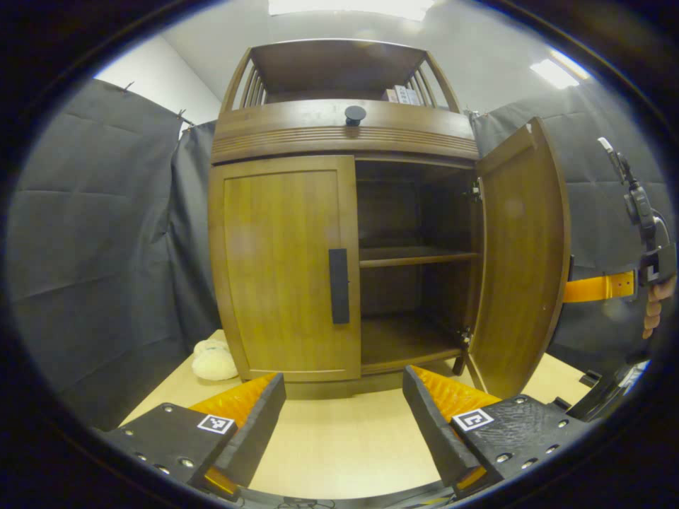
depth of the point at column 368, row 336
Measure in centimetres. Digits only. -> 68.0
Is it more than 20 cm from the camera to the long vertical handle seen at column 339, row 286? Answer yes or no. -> yes
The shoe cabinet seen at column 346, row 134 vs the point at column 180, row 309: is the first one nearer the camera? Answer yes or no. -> yes
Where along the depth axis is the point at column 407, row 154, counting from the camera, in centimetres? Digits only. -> 43.0
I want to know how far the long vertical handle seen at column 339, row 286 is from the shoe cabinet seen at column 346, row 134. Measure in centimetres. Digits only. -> 35.2
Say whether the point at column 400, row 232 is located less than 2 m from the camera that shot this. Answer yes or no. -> yes
